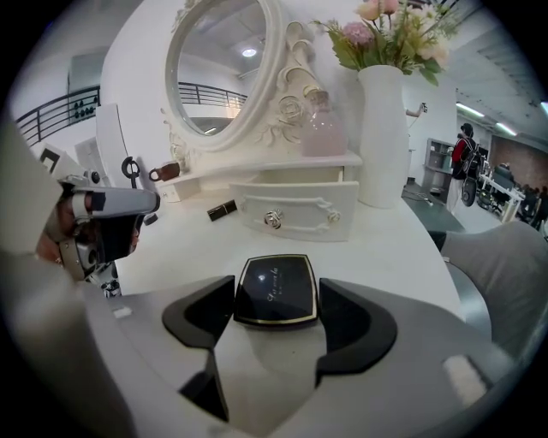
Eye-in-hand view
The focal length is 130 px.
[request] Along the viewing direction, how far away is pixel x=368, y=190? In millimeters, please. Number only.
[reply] 204
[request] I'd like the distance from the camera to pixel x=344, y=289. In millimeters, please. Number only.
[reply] 64
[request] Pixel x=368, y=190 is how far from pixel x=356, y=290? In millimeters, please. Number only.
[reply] 207
